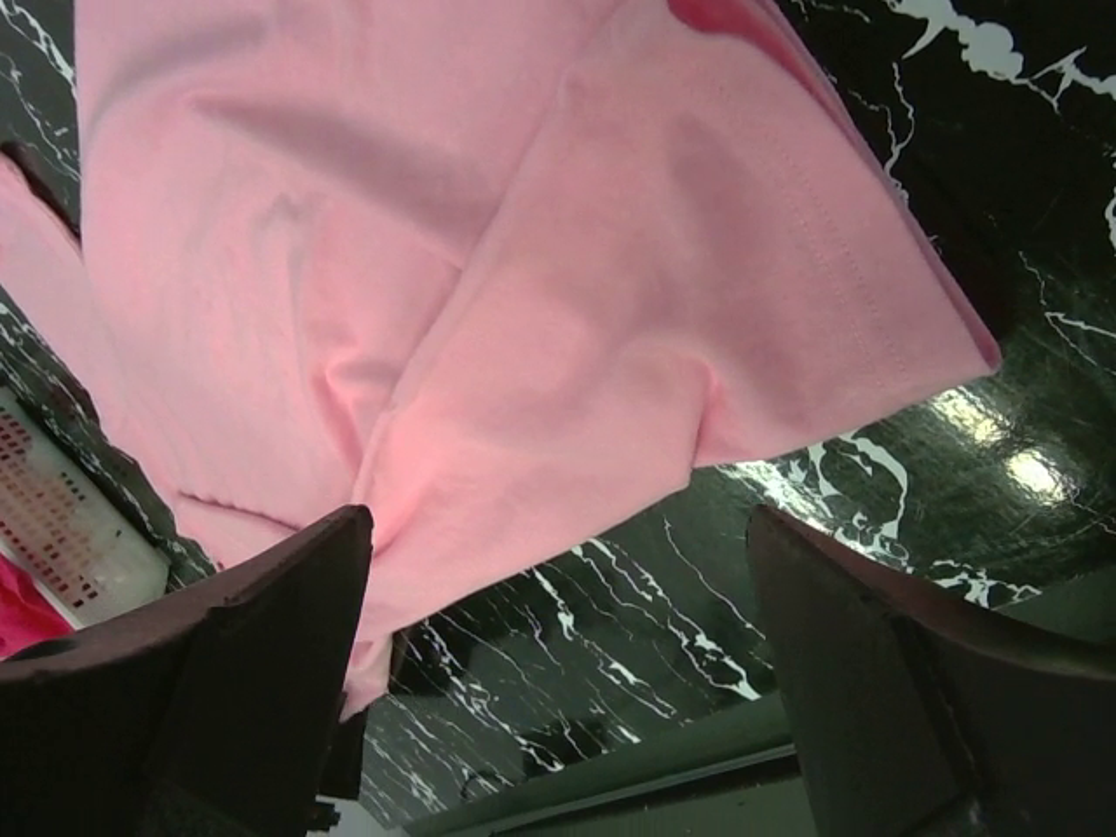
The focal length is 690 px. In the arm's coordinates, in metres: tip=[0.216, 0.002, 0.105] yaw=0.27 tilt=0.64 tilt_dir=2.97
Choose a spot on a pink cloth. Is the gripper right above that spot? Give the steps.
Pink cloth: at (576, 278)
Spot straight below the gripper: (709, 362)
Gap right in the picture ≈ -0.048 m
Gap up in the picture ≈ 0.015 m
Picture right, in the arm's axes = (cos(yaw), sin(yaw)) = (cos(0.27), sin(0.27)) = (0.964, 0.267)
Picture up, in the arm's axes = (-sin(yaw), cos(yaw)) = (-0.267, 0.964)
Move = gap right · picture right + gap up · picture up = -0.048 · (0.964, 0.267) + 0.015 · (-0.267, 0.964) = (-0.050, 0.002) m
Target = tip + move = (0.216, 0.002) + (-0.050, 0.002) = (0.166, 0.004) m
Length of the move = √((-0.050)² + 0.002²) = 0.050 m
Lined up (within 0.02 m)? 0.050 ≥ 0.02, so no
